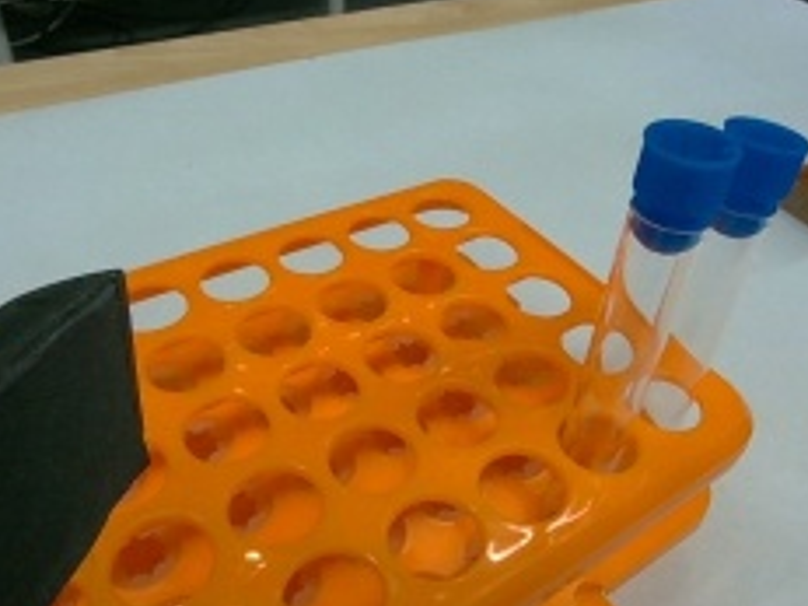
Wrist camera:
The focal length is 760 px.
If the robot picked up the orange rack seen at (362, 534), it would carry it to the blue cap seen at (690, 155) by moving it to the right in the frame.
Vertical direction in the photo, the orange rack seen at (362, 534) to the blue cap seen at (690, 155): up.
